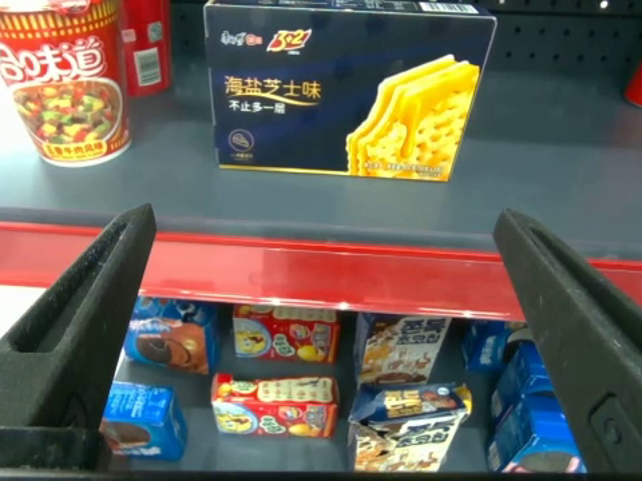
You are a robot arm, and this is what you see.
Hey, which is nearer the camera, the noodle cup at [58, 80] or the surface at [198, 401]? The noodle cup at [58, 80].
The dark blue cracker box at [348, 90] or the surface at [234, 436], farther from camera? The surface at [234, 436].
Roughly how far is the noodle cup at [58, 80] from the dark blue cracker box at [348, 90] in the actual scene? Approx. 16.8 centimeters.
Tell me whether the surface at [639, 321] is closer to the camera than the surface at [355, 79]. Yep.
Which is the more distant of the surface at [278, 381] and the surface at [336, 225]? The surface at [278, 381].
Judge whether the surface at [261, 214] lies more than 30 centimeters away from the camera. Nope.
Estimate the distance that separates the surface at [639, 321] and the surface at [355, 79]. Approx. 19.6 centimeters.
